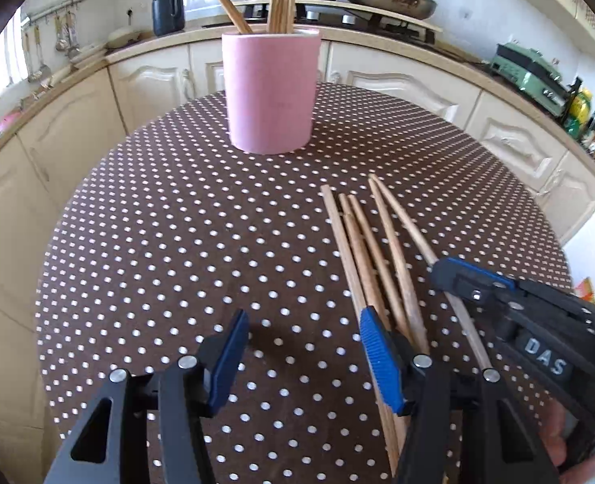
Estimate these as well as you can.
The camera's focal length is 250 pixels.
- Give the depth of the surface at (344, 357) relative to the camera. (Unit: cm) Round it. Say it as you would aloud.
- twelve centimetres
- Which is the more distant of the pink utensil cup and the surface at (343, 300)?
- the pink utensil cup
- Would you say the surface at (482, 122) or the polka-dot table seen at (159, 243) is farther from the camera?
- the surface at (482, 122)
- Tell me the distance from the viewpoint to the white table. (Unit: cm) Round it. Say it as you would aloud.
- not in frame
